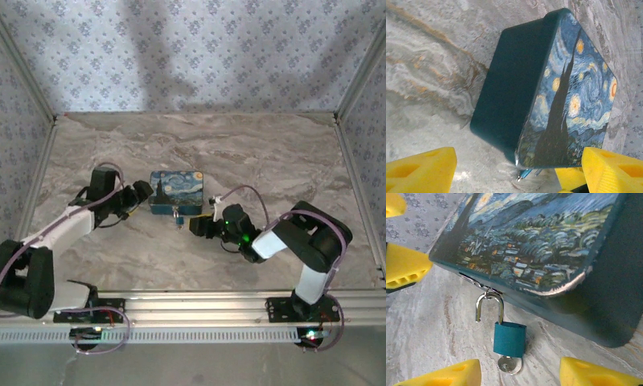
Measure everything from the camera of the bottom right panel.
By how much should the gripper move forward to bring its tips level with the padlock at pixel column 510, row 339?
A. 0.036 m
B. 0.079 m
A
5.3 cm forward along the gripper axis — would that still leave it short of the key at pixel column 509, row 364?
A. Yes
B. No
B
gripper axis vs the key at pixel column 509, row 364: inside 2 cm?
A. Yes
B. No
B
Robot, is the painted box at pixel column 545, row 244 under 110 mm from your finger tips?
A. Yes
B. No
A
